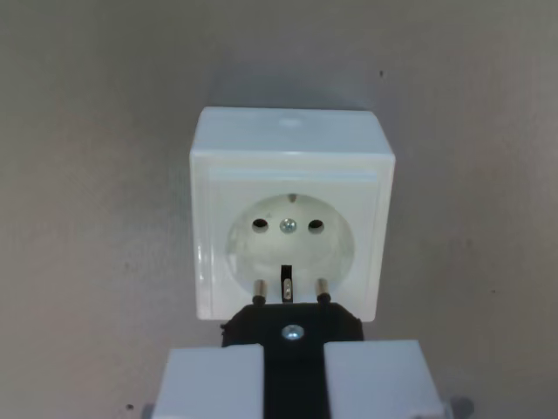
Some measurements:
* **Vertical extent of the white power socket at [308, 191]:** 5.1 centimetres
